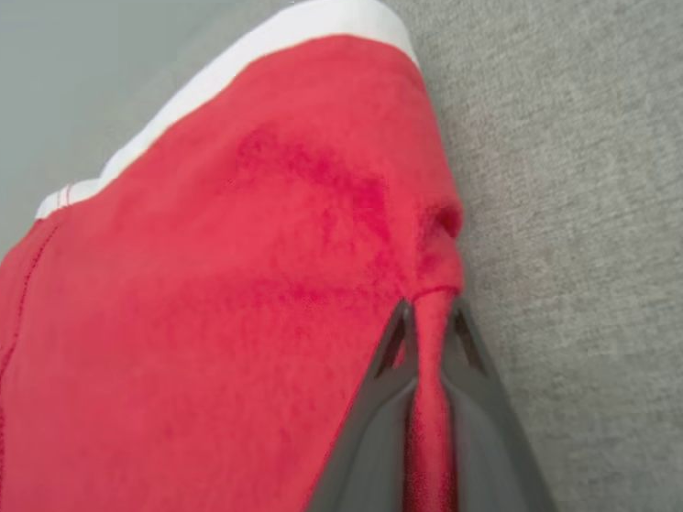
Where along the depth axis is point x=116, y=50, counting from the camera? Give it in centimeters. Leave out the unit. 62.1
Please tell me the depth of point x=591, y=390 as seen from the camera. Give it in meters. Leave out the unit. 0.093
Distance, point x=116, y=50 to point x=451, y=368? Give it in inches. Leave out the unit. 26.8
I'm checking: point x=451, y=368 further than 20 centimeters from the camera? No
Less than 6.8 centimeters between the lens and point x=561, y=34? No
